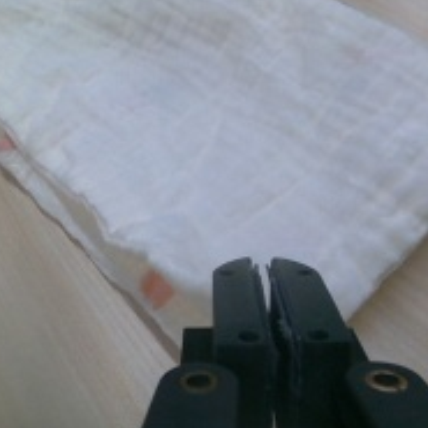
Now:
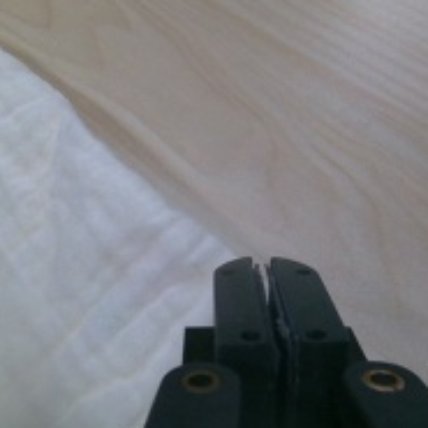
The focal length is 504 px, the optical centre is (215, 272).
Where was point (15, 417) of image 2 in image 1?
[153, 366]
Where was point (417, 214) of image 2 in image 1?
out of view
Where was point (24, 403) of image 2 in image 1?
[161, 355]
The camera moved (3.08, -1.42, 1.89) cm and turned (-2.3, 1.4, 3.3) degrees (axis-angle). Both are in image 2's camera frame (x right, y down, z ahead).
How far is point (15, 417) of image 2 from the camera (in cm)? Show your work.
Same point in image 1: (153, 366)
Lens distortion: small
With the camera's turn undone = (153, 366) rotated by (2.3, -1.4, -3.3) degrees = (146, 349)
Shift in x = 146 − 15 = 131 px
Pixels from centre = 146 − 215 = -69 px
Depth = (focal length × move right − pixels from centre × move ahead) / shift = (504 × 3.08 − (-69) × 1.89) / 131 = (1552.32 − (-130.41)) / 131 = 1682.73 / 131 = 12.8 cm
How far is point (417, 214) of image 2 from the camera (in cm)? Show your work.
Same point in image 1: out of view, so can't triangulate
Depth ≈ 13.9 cm
